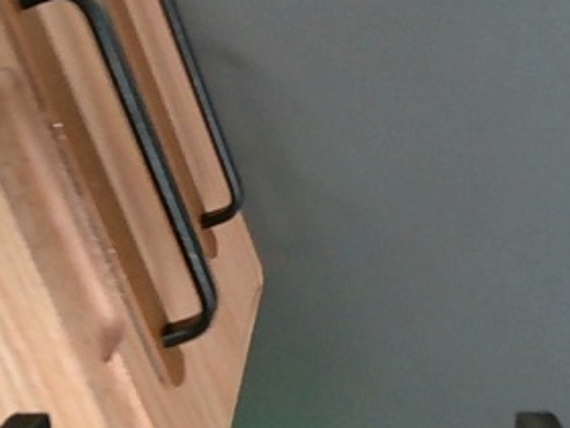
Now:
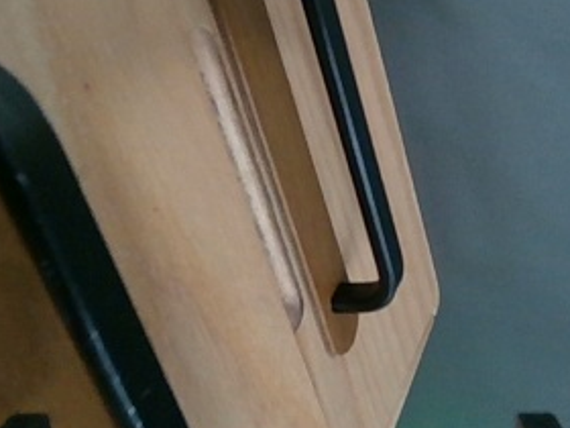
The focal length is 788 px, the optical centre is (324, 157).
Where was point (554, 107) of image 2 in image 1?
[315, 114]
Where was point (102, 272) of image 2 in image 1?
[131, 74]
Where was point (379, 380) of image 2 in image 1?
[235, 293]
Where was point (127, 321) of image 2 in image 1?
[141, 99]
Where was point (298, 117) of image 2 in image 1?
[165, 103]
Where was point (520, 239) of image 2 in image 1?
[310, 213]
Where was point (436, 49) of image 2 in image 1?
[235, 89]
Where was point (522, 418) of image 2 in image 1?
on the gripper
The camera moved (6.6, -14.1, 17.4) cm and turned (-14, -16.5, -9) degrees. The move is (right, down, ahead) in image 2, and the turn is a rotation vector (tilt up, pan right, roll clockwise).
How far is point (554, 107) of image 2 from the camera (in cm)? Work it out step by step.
Match in image 1: (315, 114)
Lens distortion: small
With the camera's turn undone = (315, 114) rotated by (14, 16.5, 9) degrees = (577, -74)
Disparity in y = -74 - 107 = -181 px
Pixels from centre = -74 - 157 = -231 px
Depth = (focal length × move down - pixels from centre × move ahead) / disparity = (788 × (-14.1) - (-231) × 17.4) / (-181) = (-11110.8 - (-4019.4)) / (-181) = -7091.4 / (-181) = 39.2 cm
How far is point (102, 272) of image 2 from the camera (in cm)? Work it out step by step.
Match in image 1: (131, 74)
Lens distortion: small
With the camera's turn undone = (131, 74) rotated by (14, 16.5, 9) degrees = (389, -138)
Disparity in y = -138 - 272 = -410 px
Pixels from centre = -138 - 157 = -295 px
Depth = (focal length × move down - pixels from centre × move ahead) / disparity = (788 × (-14.1) - (-295) × 17.4) / (-410) = (-11110.8 - (-5133)) / (-410) = -5977.8 / (-410) = 14.6 cm
